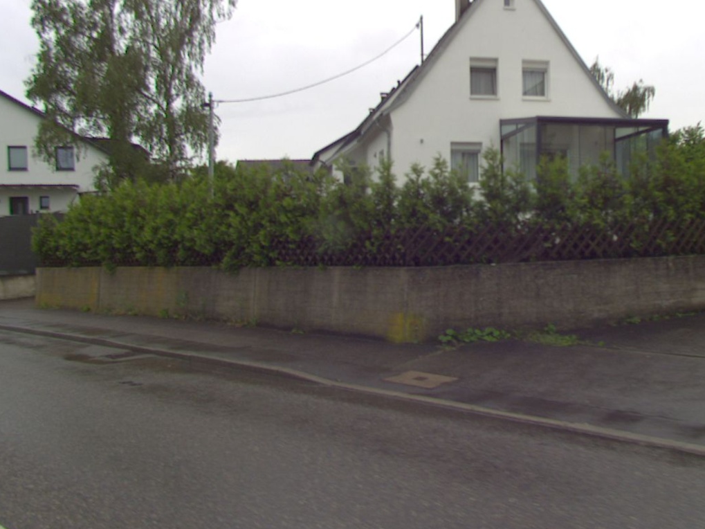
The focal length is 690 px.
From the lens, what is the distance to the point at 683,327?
1011 cm

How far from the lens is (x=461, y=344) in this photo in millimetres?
9582

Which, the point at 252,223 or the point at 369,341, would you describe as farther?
the point at 252,223

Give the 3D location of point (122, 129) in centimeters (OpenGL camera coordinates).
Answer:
(-860, 501, -2748)

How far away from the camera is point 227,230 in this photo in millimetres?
13035

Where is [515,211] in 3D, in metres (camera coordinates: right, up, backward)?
(2.45, 0.77, -10.12)

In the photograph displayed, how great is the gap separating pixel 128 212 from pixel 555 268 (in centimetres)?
1000

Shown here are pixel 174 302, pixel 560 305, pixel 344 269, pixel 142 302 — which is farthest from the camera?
pixel 142 302

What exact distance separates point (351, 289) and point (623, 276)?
13.5ft

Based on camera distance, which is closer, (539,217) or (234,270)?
(539,217)

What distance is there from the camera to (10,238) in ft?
80.2

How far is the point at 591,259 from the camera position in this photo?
10156mm

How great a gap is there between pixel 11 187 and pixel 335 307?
34.9 meters

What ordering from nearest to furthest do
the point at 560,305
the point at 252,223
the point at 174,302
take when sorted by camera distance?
the point at 560,305 < the point at 252,223 < the point at 174,302

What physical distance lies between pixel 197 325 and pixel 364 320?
475cm

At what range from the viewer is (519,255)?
10079 mm

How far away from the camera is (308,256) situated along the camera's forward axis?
11.3 m

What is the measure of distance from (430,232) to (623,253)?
2988mm

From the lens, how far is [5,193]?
131 ft

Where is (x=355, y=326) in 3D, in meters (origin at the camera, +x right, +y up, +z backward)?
(0.06, -0.89, -10.32)

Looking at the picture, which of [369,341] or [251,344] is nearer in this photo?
[369,341]

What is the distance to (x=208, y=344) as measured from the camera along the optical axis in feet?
37.2

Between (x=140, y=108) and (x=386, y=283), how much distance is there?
20.2 meters
